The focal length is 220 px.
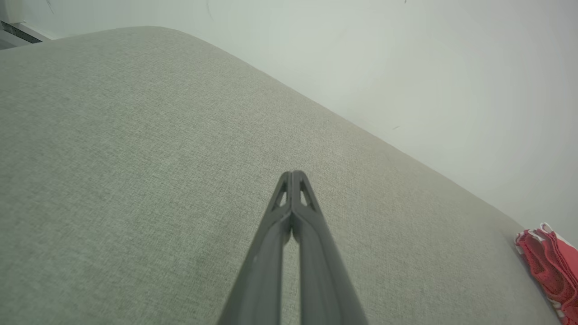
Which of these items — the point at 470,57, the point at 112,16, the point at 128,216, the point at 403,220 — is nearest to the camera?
the point at 128,216

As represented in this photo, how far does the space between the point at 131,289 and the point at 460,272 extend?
0.336 m

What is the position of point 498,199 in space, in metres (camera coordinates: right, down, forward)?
(0.698, 0.092, 0.696)

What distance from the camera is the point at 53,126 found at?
165 millimetres

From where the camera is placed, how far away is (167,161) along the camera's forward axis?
0.611ft

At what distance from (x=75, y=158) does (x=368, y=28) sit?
0.583 m

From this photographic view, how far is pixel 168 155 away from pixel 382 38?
54.2 centimetres

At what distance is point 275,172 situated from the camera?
230 mm

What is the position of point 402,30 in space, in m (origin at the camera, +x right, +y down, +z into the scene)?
(0.260, -0.326, 0.487)

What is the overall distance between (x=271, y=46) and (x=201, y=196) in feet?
1.646

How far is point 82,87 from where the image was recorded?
0.202 metres

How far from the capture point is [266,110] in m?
0.308

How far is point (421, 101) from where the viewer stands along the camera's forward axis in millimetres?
567

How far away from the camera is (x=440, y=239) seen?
0.283 m

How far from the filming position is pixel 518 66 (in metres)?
0.484

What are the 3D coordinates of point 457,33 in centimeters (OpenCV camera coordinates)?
(38.0, -31.5, 47.2)

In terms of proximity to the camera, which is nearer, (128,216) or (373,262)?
(128,216)

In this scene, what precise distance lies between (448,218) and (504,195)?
22.75 inches

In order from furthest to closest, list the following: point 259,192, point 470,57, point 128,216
point 470,57 > point 259,192 > point 128,216

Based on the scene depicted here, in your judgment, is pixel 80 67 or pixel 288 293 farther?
pixel 80 67

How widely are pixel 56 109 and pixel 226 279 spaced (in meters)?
0.205

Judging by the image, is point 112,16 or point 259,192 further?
point 112,16

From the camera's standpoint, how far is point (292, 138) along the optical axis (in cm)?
28.5
